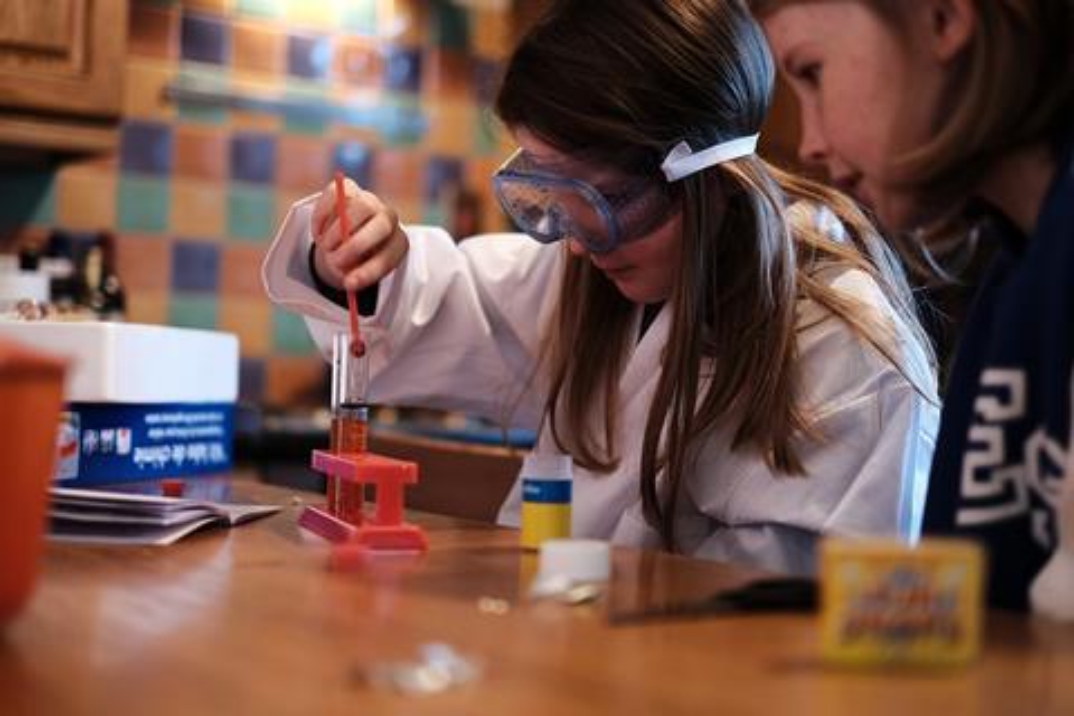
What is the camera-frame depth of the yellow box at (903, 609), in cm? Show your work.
Opposite edges: (820, 601), (984, 601)
Real size parallel to the image plane ≈ 8.5 cm
Size in the image = 984 - 820 = 164 px
Focal length ≈ 1490 px
Distance from the camera = focal length * real size / size in the image = 1490 * 8.5 / 164 = 77.2 cm
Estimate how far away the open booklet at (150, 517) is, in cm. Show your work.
Opposite edges: (50, 498), (279, 512)
Real size parallel to the image plane ≈ 18.7 cm
Size in the image = sqrt((279 - 50)^2 + (512 - 498)^2) = 229 px
Distance from the camera = focal length * real size / size in the image = 1490 * 18.7 / 229 = 121.7 cm
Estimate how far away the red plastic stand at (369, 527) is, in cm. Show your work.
Opposite edges: (304, 528), (421, 529)
Real size parallel to the image plane ≈ 9.3 cm
Size in the image = sqrt((421 - 304)^2 + (529 - 528)^2) = 117 px
Distance from the camera = focal length * real size / size in the image = 1490 * 9.3 / 117 = 118.4 cm
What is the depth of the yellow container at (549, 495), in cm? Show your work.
Opposite edges: (540, 454), (538, 548)
Real size parallel to the image plane ≈ 7.7 cm
Size in the image = sqrt((540 - 538)^2 + (548 - 454)^2) = 94 px
Distance from the camera = focal length * real size / size in the image = 1490 * 7.7 / 94 = 122.1 cm
